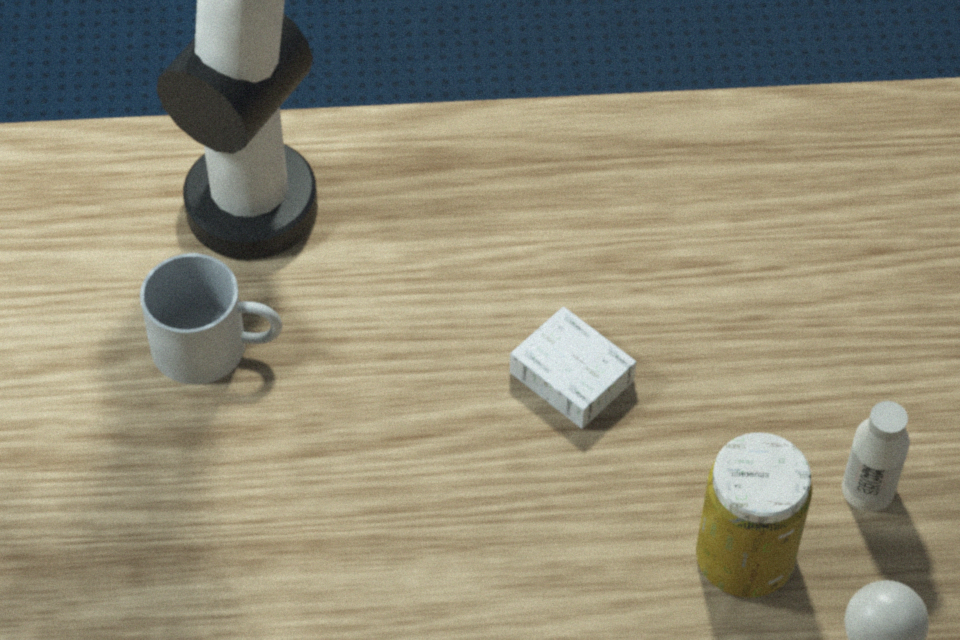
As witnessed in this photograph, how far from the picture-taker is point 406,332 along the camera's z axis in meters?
1.99

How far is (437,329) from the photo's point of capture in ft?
6.54

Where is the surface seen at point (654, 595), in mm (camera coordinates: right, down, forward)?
(144, 227, 1842)

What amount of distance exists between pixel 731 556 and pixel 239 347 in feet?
1.56

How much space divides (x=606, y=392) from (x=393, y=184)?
0.31m

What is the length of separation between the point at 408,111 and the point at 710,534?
1.864ft

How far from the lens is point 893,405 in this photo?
1.81m

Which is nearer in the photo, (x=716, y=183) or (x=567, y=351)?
(x=567, y=351)

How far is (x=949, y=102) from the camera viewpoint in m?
2.15

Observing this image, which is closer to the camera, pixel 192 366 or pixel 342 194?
pixel 192 366

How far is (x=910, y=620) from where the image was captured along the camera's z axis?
1.76 metres

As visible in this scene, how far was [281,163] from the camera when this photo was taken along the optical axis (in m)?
2.00

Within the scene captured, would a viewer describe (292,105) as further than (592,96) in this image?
Yes

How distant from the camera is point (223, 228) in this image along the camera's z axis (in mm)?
2013

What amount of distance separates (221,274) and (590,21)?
1236 mm

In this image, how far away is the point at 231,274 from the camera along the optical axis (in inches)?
75.89

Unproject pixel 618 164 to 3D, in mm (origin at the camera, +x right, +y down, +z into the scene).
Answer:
(131, -147, 2103)
